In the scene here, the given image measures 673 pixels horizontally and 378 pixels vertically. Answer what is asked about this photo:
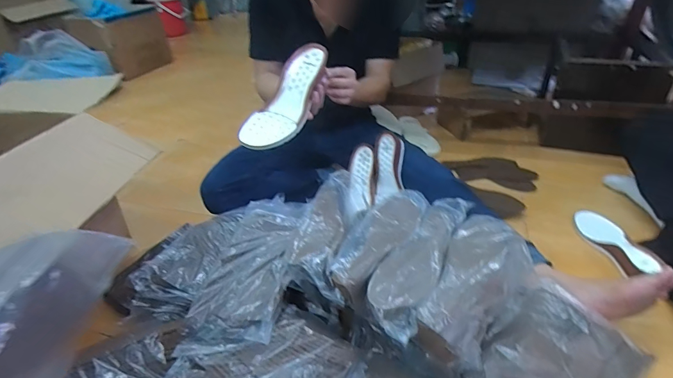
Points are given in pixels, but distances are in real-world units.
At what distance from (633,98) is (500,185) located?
47.9 centimetres

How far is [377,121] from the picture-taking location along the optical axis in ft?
4.25

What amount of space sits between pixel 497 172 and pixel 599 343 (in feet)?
2.22

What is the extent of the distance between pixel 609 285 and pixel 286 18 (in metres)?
0.93

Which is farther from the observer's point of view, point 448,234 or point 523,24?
point 523,24

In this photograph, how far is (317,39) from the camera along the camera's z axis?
3.397ft

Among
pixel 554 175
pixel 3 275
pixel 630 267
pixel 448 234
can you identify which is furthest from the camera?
pixel 554 175

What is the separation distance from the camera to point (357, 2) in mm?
1008

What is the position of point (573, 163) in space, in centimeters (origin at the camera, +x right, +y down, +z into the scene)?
(74.7, -8.1, 120.5)

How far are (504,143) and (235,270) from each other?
3.581 ft

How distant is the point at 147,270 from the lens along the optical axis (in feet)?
2.34

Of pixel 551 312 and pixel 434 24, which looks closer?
pixel 551 312

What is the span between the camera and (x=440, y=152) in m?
1.32

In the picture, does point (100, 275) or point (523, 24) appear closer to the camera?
point (100, 275)

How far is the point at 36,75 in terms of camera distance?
72.29 inches

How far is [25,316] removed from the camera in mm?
337

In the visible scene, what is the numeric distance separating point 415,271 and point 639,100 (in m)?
1.05

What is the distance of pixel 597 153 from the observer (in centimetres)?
122.5

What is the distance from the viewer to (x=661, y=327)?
28.90 inches

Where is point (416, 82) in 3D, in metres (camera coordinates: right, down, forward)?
(0.317, -0.418, 1.513)

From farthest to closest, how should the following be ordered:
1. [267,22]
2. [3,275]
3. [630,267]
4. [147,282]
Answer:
1. [267,22]
2. [630,267]
3. [147,282]
4. [3,275]

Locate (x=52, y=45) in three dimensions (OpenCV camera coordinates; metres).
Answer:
(-1.343, -0.676, 1.811)

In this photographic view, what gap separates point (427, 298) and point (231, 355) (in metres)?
0.30
